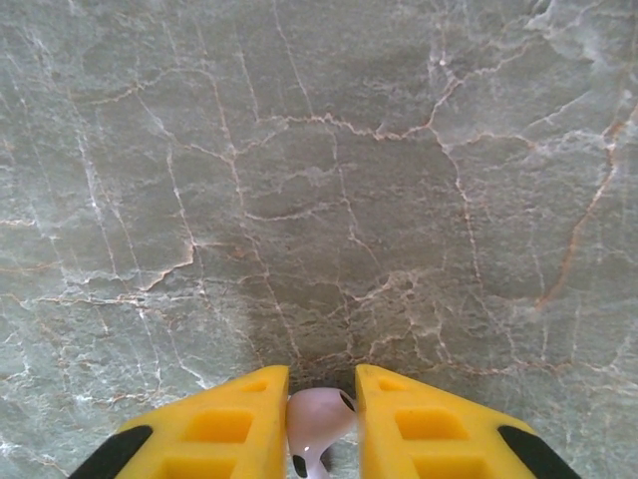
Q: I'd like the distance from the camera to the pale lavender earbud @ (317, 419).
A) 8.5 cm
B) 16.9 cm
A: A
Q: Need depth of the spot at pixel (333, 220) from the camera.
A) 4.2 cm
B) 16.0 cm
C) 8.2 cm
D) 2.2 cm
A: C
Q: please estimate depth for the spot at pixel (30, 207)
A) 17.5 cm
B) 9.4 cm
A: B
Q: what depth is the spot at pixel (222, 330) at
A) 13.9 cm
B) 9.5 cm
A: B
Q: Report the point-to-point distance between the spot at pixel (333, 220) and the pale lavender earbud @ (317, 419).
A) 8.1 cm
B) 4.4 cm
C) 15.1 cm
D) 2.3 cm
A: B
Q: Can you tell if the spot at pixel (400, 325) is more than 4 cm away from the camera?
A) Yes
B) No
A: A
Q: From the camera, how far is the spot at pixel (52, 331)?
A) 10.4 cm
B) 5.9 cm
A: A
